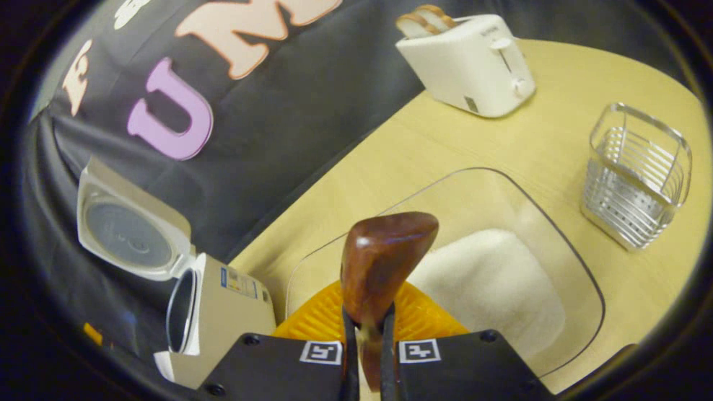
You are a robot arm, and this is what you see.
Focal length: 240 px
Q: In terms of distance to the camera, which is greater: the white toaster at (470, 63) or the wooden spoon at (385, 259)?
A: Of the two, the white toaster at (470, 63) and the wooden spoon at (385, 259), the farther is the white toaster.
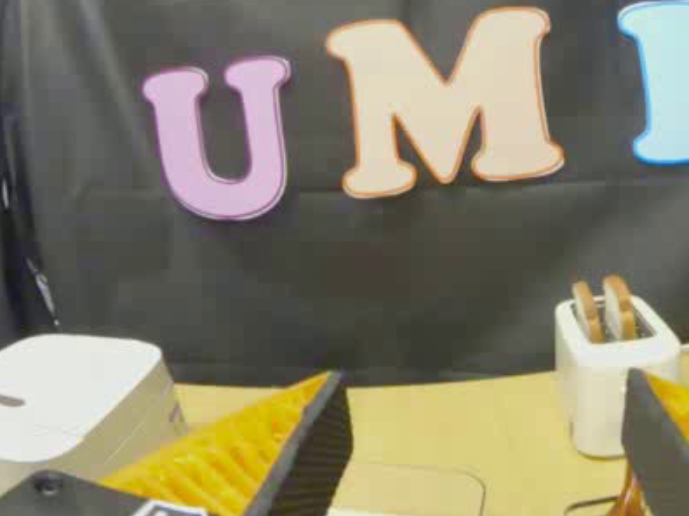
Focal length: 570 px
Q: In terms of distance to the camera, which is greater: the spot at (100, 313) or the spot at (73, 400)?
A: Of the two, the spot at (100, 313) and the spot at (73, 400), the farther is the spot at (100, 313).
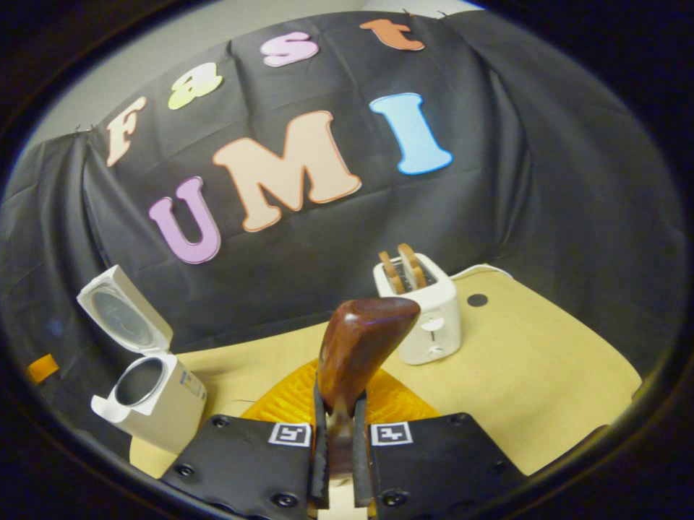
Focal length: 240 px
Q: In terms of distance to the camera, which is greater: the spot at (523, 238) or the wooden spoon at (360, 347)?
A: Of the two, the spot at (523, 238) and the wooden spoon at (360, 347), the farther is the spot at (523, 238).
